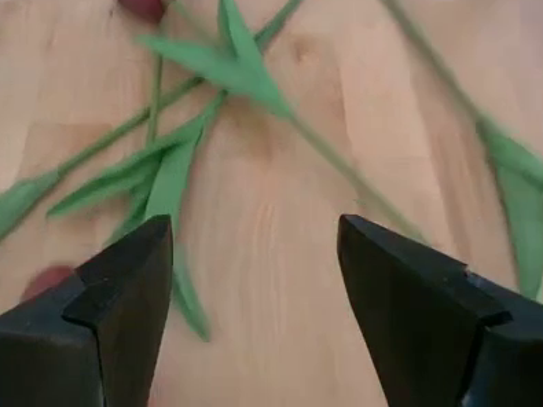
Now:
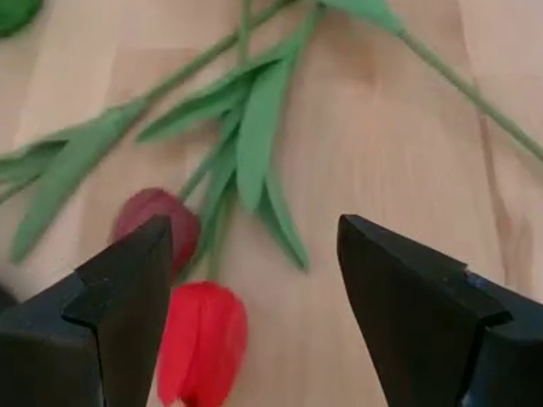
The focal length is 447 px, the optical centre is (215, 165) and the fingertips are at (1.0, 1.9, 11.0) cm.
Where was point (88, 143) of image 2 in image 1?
out of view
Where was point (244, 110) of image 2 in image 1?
[151, 186]
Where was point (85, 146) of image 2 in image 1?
out of view
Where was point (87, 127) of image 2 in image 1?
out of view
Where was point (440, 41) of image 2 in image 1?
[326, 126]
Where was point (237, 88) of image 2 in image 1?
[146, 164]
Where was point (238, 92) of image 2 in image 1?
[147, 168]
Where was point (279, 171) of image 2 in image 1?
[184, 243]
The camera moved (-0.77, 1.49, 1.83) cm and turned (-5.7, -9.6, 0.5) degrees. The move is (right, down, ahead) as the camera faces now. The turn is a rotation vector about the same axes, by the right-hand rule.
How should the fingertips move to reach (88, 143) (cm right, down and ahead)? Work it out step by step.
Match in image 1: out of view, so can't triangulate
Depth by eye ~ 22.6 cm
Right of the camera = (x - centre x) * depth / focal length = (88 - 215) * 22.6 / 447 = -6.4 cm
Down from the camera = (y - centre y) * depth / focal length = (143 - 165) * 22.6 / 447 = -1.1 cm
From the fingertips = (right, down, depth) - fingertips = (-6.4, -1.1, 22.6) - (1.0, 1.9, 11.0) = (-7.4, -3.0, 11.6) cm
Is that point where the fingertips would close? no
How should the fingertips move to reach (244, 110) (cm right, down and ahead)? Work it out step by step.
Match in image 1: (151, 186)
Lens distortion: small
With the camera's turn undone = (151, 186) rotated by (5.7, 9.6, -0.5) degrees = (226, 142)
Shift in y = 142 - 110 = 32 px
Pixels from centre = 142 - 165 = -23 px
Depth = (focal length * move down - pixels from centre * move ahead) / shift = (447 * 1.49 - (-23) * 1.83) / 32 = (666.03 - (-42.09)) / 32 = 708.12 / 32 = 22.1 cm
Right of the camera = (x - centre x) * depth / focal length = (244 - 215) * 22.1 / 447 = 1.4 cm
Down from the camera = (y - centre y) * depth / focal length = (110 - 165) * 22.1 / 447 = -2.7 cm
From the fingertips = (right, down, depth) - fingertips = (1.4, -2.7, 22.1) - (1.0, 1.9, 11.0) = (0.4, -4.6, 11.1) cm
Is that point where the fingertips would close? no
